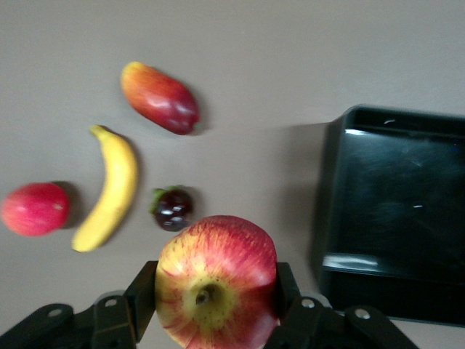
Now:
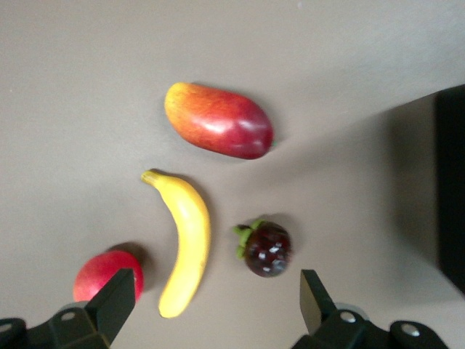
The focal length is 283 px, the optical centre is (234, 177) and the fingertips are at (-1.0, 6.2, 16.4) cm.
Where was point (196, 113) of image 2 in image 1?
[142, 85]
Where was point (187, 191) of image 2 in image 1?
[123, 149]
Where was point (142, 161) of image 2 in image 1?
[95, 117]
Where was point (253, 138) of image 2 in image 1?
[182, 117]
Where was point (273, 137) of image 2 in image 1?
[198, 122]
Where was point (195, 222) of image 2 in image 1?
[121, 174]
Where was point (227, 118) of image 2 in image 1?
[164, 96]
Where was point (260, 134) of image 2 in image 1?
[188, 116]
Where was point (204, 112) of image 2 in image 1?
[148, 87]
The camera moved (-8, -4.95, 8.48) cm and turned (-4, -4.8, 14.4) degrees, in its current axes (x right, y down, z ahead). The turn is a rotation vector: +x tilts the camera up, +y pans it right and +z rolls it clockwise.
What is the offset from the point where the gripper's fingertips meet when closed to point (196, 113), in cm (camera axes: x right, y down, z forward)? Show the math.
In image 1: (142, 85)
Lens distortion: small
With the camera's turn undone = (142, 85) rotated by (4, 4.8, -14.4) degrees = (143, 89)
Shift in x = 143 − 196 = -53 px
Pixels from centre = 143 − 234 = -91 px
Depth = (focal length × move right − pixels from centre × move ahead) ÷ shift = (283 × (-8) − (-91) × 8.48) ÷ (-53) = (-2264 − (-771.68)) ÷ (-53) = -1492.32 ÷ (-53) = 28.2 cm
Right of the camera = (x − centre x) × depth ÷ focal length = (196 − 234) × 28.2 ÷ 283 = -3.8 cm
Down from the camera = (y − centre y) × depth ÷ focal length = (113 − 177) × 28.2 ÷ 283 = -6.4 cm
From the fingertips = (right, down, depth) − fingertips = (-3.8, -6.4, 28.2) − (-1.0, 6.2, 16.4) = (-2.8, -12.6, 11.8) cm
Between the fingers? no
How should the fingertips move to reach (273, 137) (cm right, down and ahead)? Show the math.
In image 1: (198, 122)
Lens distortion: small
With the camera's turn undone = (198, 122) rotated by (4, 4.8, -14.4) degrees = (206, 110)
Shift in x = 206 − 273 = -67 px
Pixels from centre = 206 − 234 = -28 px
Depth = (focal length × move right − pixels from centre × move ahead) ÷ shift = (283 × (-8) − (-28) × 8.48) ÷ (-67) = (-2264 − (-237.44)) ÷ (-67) = -2026.56 ÷ (-67) = 30.2 cm
Right of the camera = (x − centre x) × depth ÷ focal length = (273 − 234) × 30.2 ÷ 283 = 4.2 cm
Down from the camera = (y − centre y) × depth ÷ focal length = (137 − 177) × 30.2 ÷ 283 = -4.3 cm
From the fingertips = (right, down, depth) − fingertips = (4.2, -4.3, 30.2) − (-1.0, 6.2, 16.4) = (5.2, -10.5, 13.8) cm
Between the fingers? no
